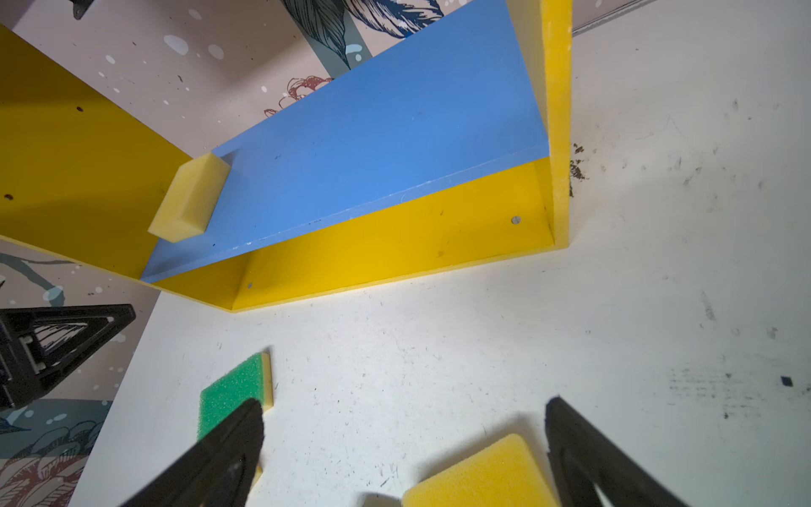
* **remaining stroke from the fingertips to the yellow sponge at (181,219) (centimetres):** 24.3
* **the green sponge at (246,382) horizontal offset from tool tip (centimetres):** 20.6 to the left
* **the yellow sponge at (181,219) side relative to gripper (left/right):** left
* **jaw tips to the green sponge at (246,382) forward along the tool axis (centimetres):** 20.2
